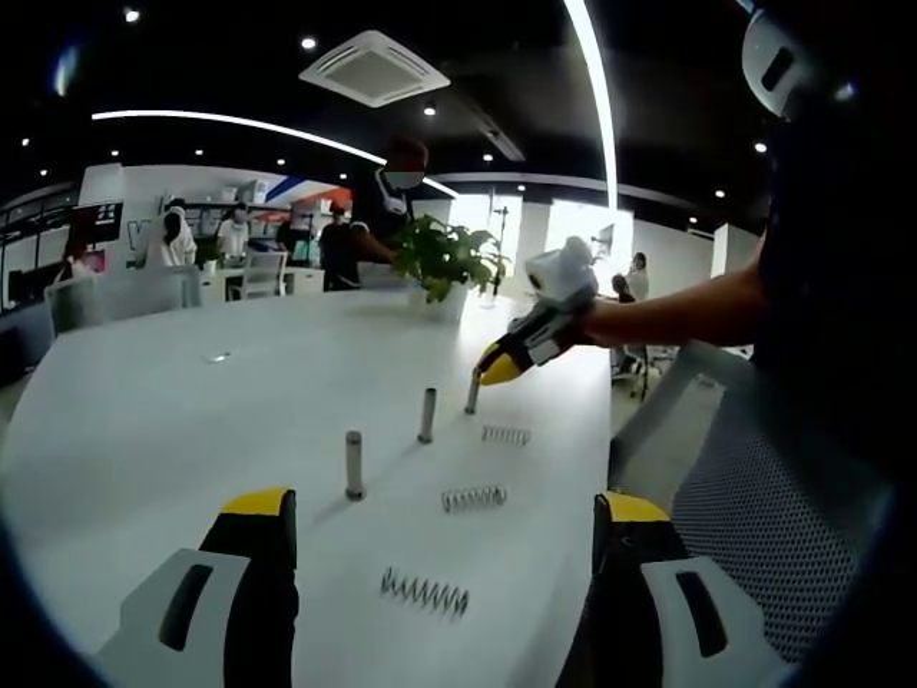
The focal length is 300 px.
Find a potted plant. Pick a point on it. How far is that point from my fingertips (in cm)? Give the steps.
Where the fingertips would meet: pixel (461, 497), depth ≈ 11.6 cm
Potted plant: pixel (442, 258), depth ≈ 85.3 cm
Forward = object depth - fingertip depth = 85.3 - 11.6 = 73.7 cm
Right of the fingertips ≈ -3.4 cm
Down from the fingertips ≈ -34.1 cm
Distance = sqrt(forward^2 + right^2 + down^2) = sqrt(73.7^2 + (-3.4)^2 + (-34.1)^2) = 81.3 cm
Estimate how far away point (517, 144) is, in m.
3.572
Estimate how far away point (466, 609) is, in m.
0.134
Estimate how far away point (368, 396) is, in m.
0.394
